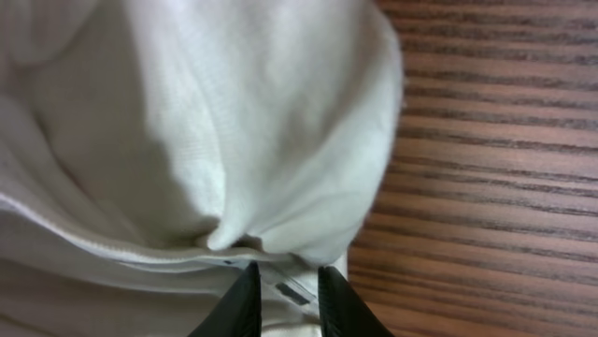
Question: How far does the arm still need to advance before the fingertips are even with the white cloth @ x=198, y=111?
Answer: Roughly 0.9 cm ahead of the tips.

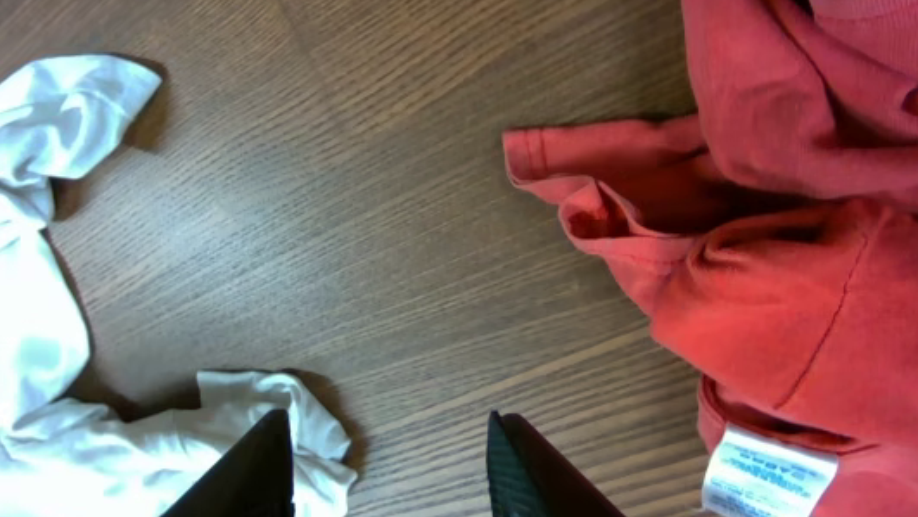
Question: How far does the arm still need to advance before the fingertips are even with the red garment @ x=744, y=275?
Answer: Roughly 6.7 cm ahead of the tips.

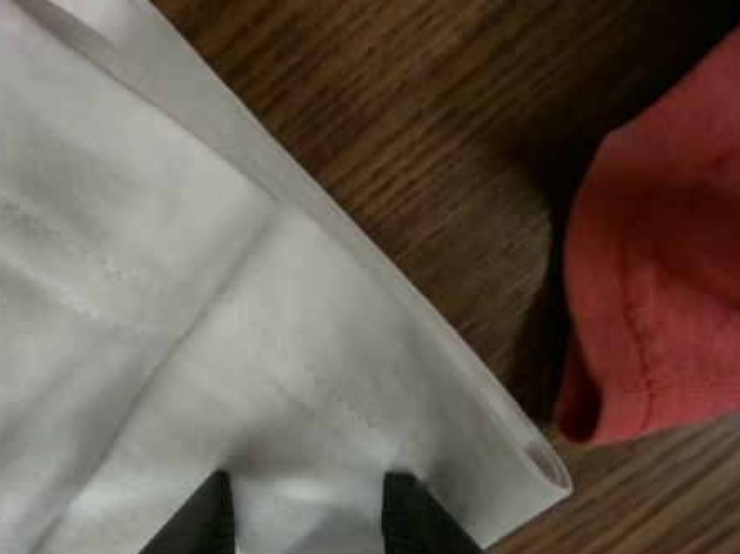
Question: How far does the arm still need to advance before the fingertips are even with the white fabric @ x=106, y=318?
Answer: Roughly 0.8 cm ahead of the tips.

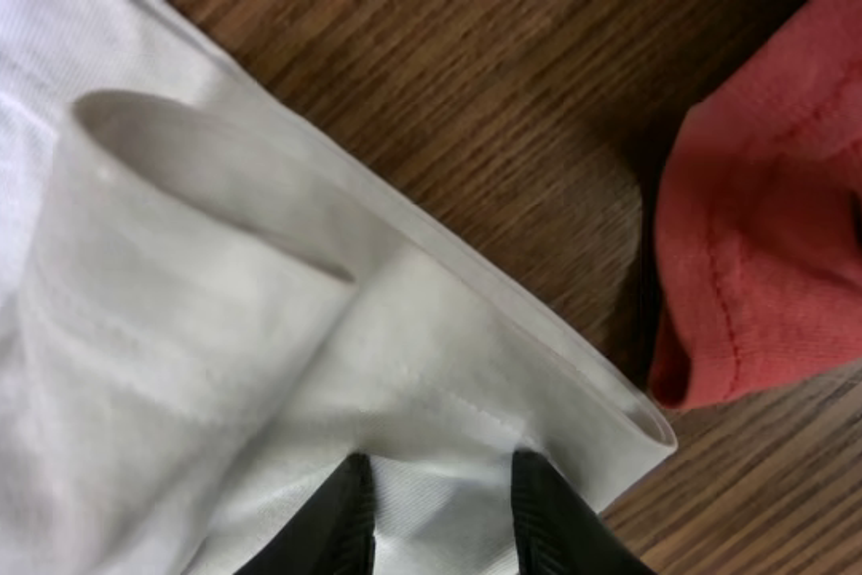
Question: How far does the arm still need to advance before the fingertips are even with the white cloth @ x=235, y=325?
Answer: Roughly 0.9 cm ahead of the tips.

